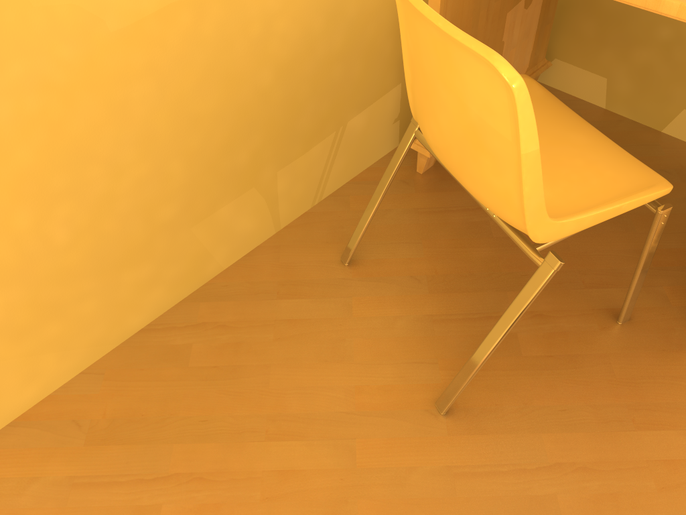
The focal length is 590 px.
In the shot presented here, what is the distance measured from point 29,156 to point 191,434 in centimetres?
66

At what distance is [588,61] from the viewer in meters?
1.99

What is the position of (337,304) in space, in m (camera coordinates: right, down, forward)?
(-0.01, 0.12, 1.54)

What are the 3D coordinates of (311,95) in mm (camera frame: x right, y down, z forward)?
(-80, -416, 1529)

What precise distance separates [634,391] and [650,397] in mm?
35

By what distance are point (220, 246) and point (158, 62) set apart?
0.54 metres

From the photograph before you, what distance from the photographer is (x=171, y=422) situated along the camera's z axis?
134cm

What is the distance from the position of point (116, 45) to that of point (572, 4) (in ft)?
4.90

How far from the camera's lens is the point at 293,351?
145 centimetres

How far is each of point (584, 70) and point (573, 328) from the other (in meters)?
1.02

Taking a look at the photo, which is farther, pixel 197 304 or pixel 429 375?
pixel 197 304

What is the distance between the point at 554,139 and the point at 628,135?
33.0 inches

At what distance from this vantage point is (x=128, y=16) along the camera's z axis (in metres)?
1.07

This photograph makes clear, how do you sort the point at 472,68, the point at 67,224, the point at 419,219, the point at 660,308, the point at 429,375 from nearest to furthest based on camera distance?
the point at 472,68 < the point at 67,224 < the point at 429,375 < the point at 660,308 < the point at 419,219

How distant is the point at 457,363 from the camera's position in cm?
140

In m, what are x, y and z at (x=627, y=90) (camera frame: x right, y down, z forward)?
(0.94, -0.55, 1.95)

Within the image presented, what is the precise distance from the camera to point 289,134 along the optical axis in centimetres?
154

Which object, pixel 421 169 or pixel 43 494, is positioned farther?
pixel 421 169

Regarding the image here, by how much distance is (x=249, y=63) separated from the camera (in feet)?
4.35

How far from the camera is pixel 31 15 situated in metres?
0.95

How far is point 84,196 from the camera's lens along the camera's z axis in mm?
1192

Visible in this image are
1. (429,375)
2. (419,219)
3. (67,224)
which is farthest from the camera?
(419,219)

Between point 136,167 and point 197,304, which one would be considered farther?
point 197,304
